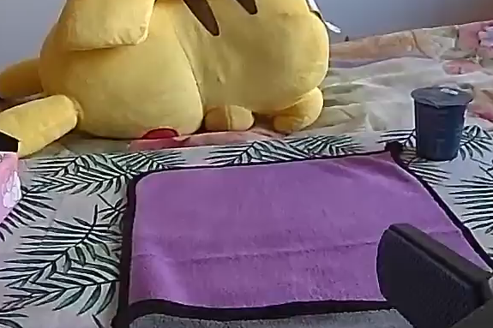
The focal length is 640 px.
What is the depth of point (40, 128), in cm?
75.3
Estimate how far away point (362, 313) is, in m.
0.394
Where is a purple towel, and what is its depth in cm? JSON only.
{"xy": [249, 267], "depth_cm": 47.4}
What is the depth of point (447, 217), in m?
0.518
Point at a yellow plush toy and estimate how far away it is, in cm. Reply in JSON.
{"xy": [215, 47], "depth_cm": 83.1}
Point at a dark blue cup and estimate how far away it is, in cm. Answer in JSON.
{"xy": [439, 109], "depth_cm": 63.6}
